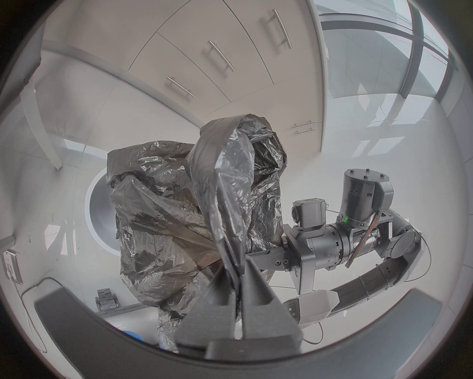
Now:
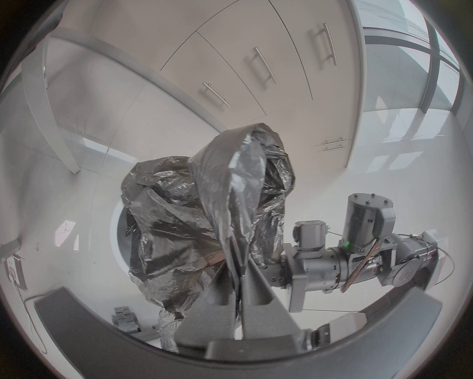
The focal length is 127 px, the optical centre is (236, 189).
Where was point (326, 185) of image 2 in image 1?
[301, 169]
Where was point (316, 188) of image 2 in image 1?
[292, 172]
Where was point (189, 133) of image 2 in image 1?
[160, 124]
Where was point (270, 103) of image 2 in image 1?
[232, 90]
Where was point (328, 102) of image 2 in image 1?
[290, 85]
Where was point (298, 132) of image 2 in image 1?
[265, 117]
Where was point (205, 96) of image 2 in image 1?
[171, 88]
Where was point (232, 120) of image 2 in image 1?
[199, 109]
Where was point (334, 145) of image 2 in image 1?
[304, 128]
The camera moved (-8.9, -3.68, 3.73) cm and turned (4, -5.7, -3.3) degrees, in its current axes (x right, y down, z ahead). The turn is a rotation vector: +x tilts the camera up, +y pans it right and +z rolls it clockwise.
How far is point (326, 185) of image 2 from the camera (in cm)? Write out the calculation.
In image 1: (301, 169)
Lens distortion: too large to triangulate
Estimated depth ~ 96.7 cm
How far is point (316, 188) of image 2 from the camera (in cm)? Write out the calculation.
In image 1: (292, 172)
Lens distortion: too large to triangulate
Estimated depth ~ 101.1 cm
